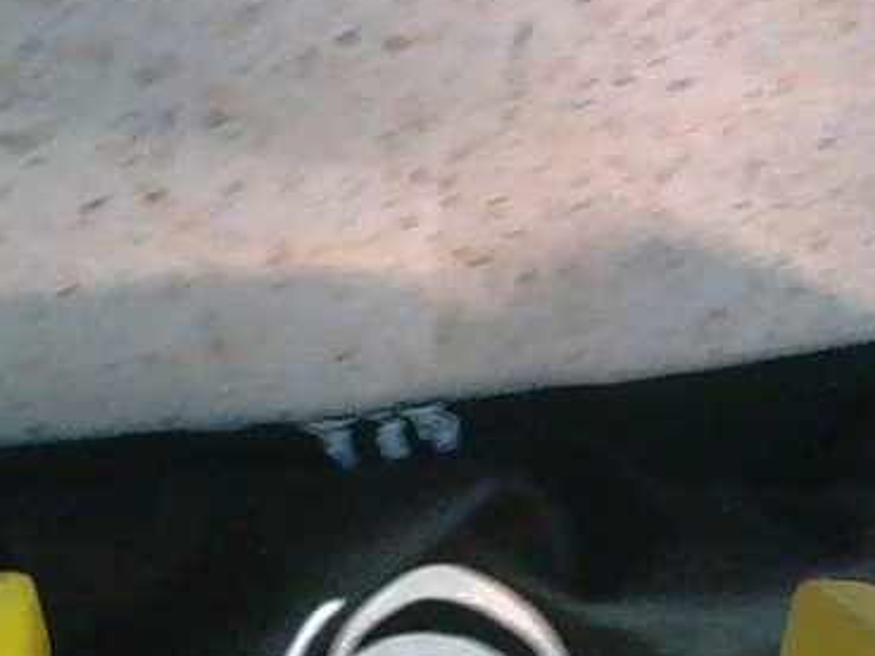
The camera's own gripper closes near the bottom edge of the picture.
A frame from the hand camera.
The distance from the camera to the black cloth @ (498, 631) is 13.3 cm.
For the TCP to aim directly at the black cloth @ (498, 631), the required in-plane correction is 1.2 cm right and 3.2 cm down.
